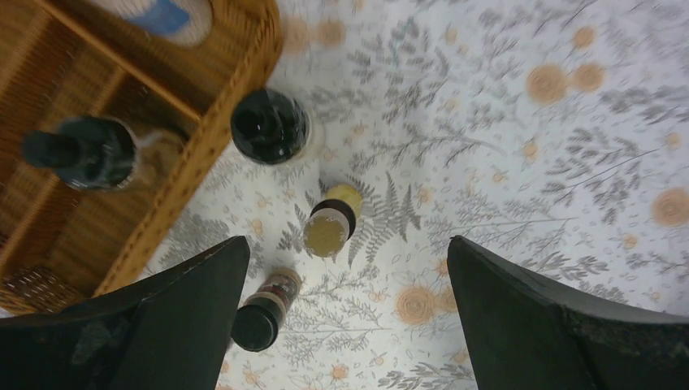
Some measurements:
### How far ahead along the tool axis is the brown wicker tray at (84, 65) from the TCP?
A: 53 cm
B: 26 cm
B: 26 cm

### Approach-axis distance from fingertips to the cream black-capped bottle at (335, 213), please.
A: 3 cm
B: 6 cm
B: 6 cm

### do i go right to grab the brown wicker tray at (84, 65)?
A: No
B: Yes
A: No

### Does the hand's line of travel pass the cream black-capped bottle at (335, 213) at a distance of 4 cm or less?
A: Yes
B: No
B: No

